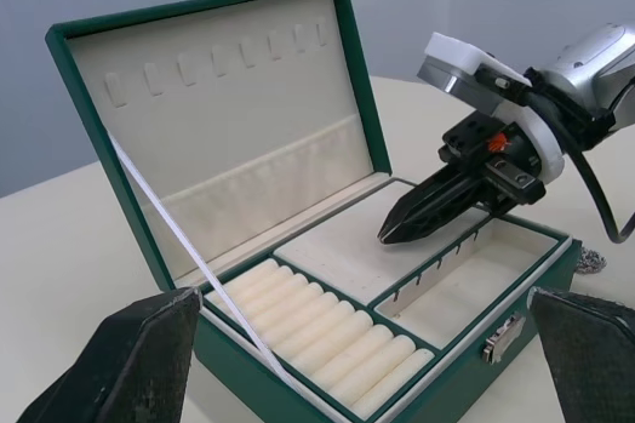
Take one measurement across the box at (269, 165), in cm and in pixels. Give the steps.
Physical size ≈ 29.6 cm
Opposite edges: (134, 11), (474, 399)
Size in pixels = √((474 − 134)² + (399 − 11)²) = 516 px
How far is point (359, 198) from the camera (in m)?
0.382
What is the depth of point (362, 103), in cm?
39.6
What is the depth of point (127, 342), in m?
0.070
